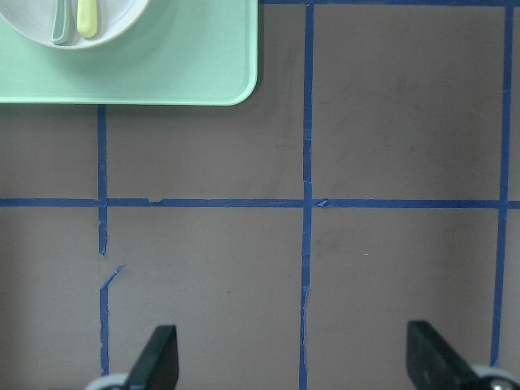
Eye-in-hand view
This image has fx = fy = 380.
how far left-right is the rectangular mint-green tray seen at (188,53) relative to the hand
Measure in m. No need to be exact. Positive means right.
Answer:
-0.10
How far does the hand need to go straight ahead to be even with the rectangular mint-green tray seen at (188,53) (m)? No need to be exact.
Answer:
0.29
My camera shows the rectangular mint-green tray seen at (188,53); should I move up or down in this frame to point straight at it?
Answer:
up
